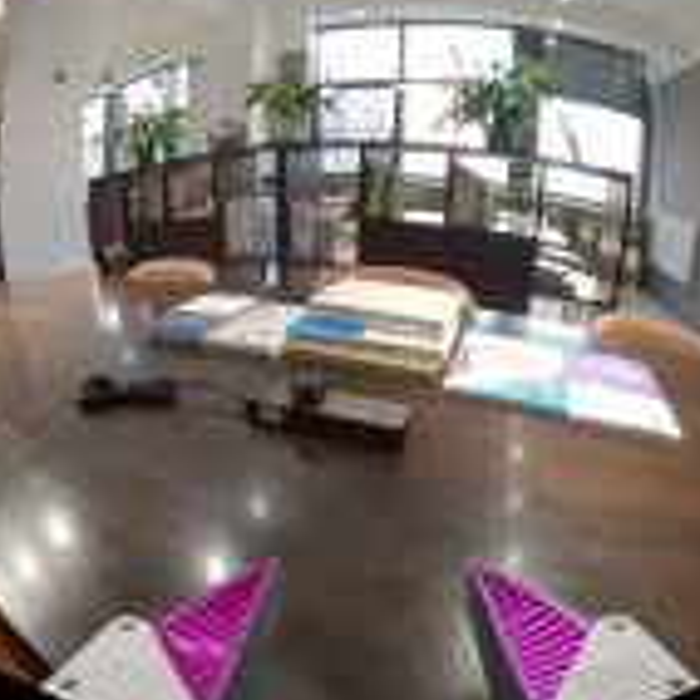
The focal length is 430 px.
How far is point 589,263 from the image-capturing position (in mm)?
3926

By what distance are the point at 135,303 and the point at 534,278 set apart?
1.50 meters

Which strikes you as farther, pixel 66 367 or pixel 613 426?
pixel 66 367

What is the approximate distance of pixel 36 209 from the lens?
125.98 inches

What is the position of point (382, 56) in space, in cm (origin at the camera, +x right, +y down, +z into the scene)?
(43.2, -453.8, 544.3)

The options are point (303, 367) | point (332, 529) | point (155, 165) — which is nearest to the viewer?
point (332, 529)

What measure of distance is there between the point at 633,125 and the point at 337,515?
677.2 cm

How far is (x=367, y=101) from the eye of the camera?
5.88 meters

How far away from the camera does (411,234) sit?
1.81 meters

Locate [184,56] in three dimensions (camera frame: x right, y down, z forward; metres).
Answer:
(-2.583, -4.674, 5.137)

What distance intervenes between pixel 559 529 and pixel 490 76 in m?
1.97

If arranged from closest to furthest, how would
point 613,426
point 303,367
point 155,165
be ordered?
point 613,426 → point 303,367 → point 155,165

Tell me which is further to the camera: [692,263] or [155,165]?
[692,263]

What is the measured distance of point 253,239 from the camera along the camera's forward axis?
2.23 metres

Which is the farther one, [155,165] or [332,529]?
[155,165]

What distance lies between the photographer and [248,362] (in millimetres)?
731

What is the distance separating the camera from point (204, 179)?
228.5 cm

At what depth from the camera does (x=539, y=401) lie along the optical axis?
0.58 meters

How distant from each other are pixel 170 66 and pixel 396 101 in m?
3.58

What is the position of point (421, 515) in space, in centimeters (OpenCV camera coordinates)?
(7.1, 16.3, 40.2)

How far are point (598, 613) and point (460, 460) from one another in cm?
24.6

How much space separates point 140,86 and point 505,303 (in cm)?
635.4

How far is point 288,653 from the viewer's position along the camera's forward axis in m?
0.26
